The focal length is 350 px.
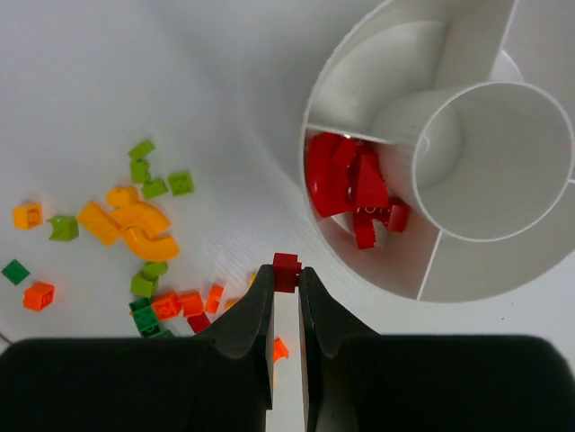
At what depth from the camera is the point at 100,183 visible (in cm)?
25.9

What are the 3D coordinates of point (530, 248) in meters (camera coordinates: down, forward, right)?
(0.015, 0.185, 0.125)

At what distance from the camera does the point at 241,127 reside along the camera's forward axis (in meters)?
0.246

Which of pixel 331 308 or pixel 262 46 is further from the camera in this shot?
pixel 262 46

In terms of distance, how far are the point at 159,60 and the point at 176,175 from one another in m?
0.077

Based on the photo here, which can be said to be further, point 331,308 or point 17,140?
point 17,140

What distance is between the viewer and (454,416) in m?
0.029

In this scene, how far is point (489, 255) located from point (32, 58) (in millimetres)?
317

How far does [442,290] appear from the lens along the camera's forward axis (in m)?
0.185

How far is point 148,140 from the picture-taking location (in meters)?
0.249

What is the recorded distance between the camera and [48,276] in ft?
0.926

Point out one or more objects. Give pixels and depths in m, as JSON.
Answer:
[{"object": "dish", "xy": [386, 261], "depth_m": 0.213}, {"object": "hub", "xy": [490, 162], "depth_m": 0.186}]

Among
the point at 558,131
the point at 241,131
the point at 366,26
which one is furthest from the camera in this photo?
the point at 241,131

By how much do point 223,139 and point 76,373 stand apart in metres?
0.230

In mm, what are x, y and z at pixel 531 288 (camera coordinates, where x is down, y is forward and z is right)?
(54, 277, 188)

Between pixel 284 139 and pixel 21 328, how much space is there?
0.899 feet

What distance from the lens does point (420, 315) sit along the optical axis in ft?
0.938

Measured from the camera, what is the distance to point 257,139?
0.813 ft
